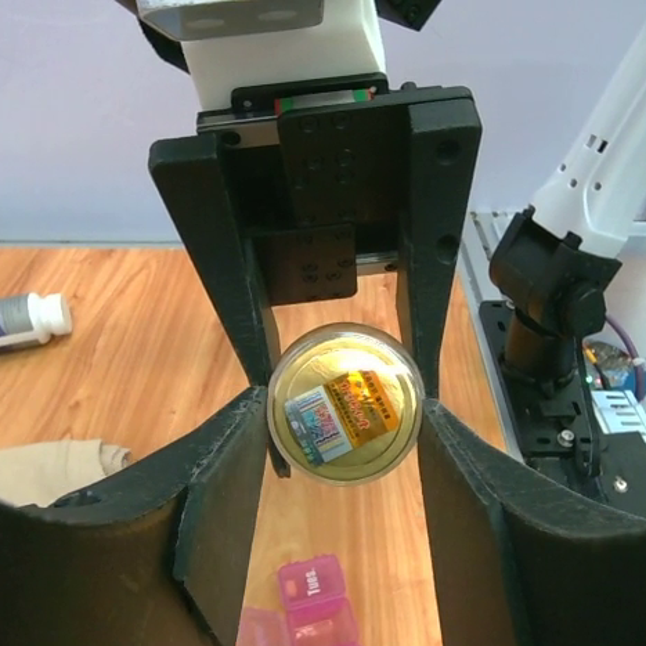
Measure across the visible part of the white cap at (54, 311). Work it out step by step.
True size ≈ 3.7 cm
Opposite edges: (49, 296), (62, 333)
Size in the image = √((62 - 49)² + (333 - 296)²) = 39 px
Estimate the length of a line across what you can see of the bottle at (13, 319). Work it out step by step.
True size ≈ 4.8 cm
Opposite edges: (9, 298), (19, 348)
Size in the image = √((19 - 9)² + (348 - 298)²) = 51 px
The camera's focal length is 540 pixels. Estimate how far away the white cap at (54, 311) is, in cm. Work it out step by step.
Distance from the camera = focal length × true size / size in the image = 540 × 3.7 / 39 = 51.2 cm
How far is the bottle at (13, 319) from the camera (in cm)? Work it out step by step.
Distance from the camera = focal length × true size / size in the image = 540 × 4.8 / 51 = 50.8 cm
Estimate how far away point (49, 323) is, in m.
0.51
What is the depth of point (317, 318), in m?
0.57
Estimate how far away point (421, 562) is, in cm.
36.5
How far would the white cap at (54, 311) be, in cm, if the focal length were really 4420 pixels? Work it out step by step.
Distance from the camera = focal length × true size / size in the image = 4420 × 3.7 / 39 = 419.3 cm
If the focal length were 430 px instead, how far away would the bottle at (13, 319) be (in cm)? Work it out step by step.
Distance from the camera = focal length × true size / size in the image = 430 × 4.8 / 51 = 40.5 cm
